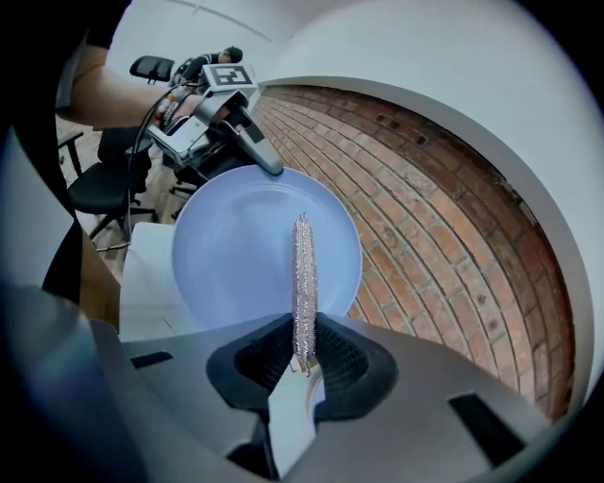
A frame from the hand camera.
sensor-to-surface at (298, 120) distance: 76.3 centimeters
true distance the surface at (178, 186) to the surface at (231, 239): 188.0 centimeters
the surface at (355, 191) z-depth: 47.2 centimeters
the surface at (206, 190) ↔ the surface at (271, 151) distance: 9.8 centimeters
3D dist the surface at (276, 167) to the surface at (298, 120): 90.0 centimeters
the surface at (276, 167) distance to camera: 18.7 centimeters
